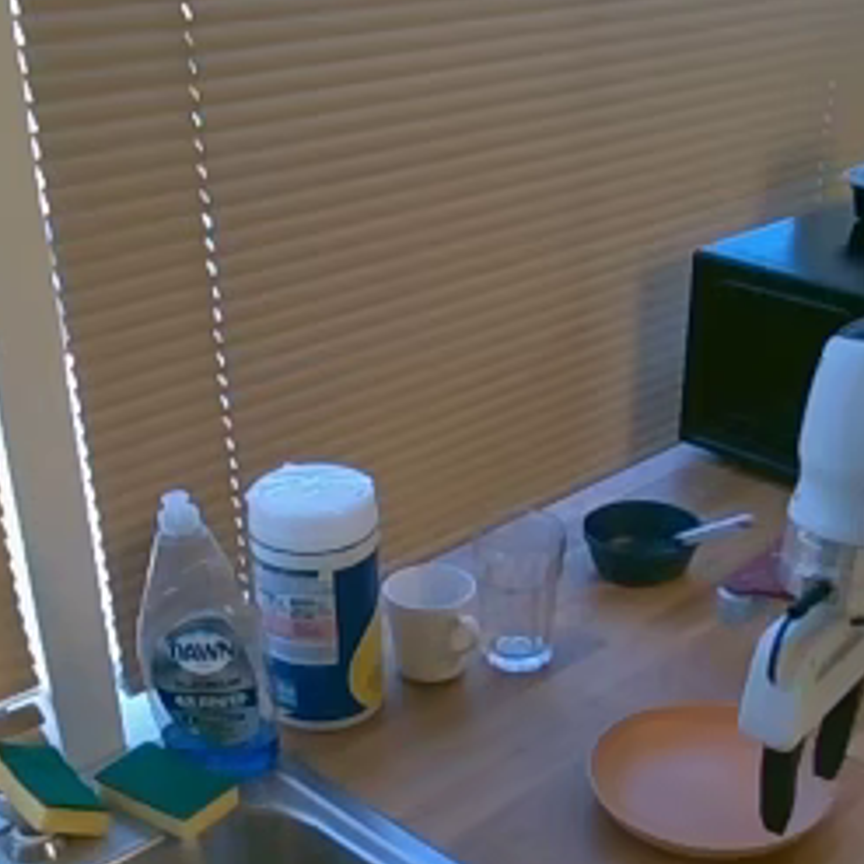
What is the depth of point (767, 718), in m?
0.880
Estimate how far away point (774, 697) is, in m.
0.873
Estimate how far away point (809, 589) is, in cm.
87.7
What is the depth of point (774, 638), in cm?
85.2
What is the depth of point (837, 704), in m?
1.010
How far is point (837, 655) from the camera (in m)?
0.910
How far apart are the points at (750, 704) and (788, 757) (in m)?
0.070
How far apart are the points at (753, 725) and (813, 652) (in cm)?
6.1
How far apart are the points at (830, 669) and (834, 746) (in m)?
0.138
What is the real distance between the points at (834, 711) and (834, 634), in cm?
14.4
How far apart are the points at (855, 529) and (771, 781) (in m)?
0.192
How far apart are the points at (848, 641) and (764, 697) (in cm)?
8.8
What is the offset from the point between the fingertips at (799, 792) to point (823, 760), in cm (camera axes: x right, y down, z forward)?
2.5, -2.0, 2.5
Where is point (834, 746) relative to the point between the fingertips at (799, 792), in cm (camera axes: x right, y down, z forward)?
2.9, -3.2, 1.5
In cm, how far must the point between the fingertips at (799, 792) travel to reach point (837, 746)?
4.6
